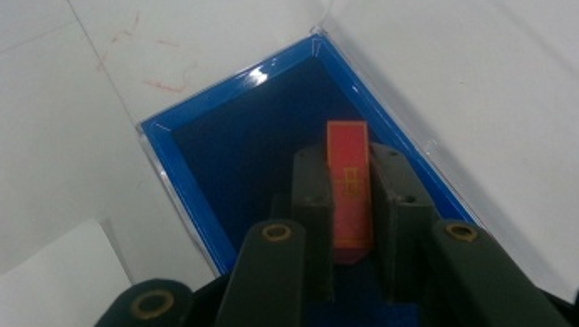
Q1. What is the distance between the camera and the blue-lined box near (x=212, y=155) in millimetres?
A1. 136 mm

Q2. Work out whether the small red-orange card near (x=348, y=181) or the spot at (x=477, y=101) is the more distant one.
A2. the spot at (x=477, y=101)

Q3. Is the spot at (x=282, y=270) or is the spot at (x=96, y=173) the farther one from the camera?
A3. the spot at (x=96, y=173)

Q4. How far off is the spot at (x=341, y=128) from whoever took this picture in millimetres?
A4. 101 mm

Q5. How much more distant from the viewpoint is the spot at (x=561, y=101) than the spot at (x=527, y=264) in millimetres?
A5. 22 mm

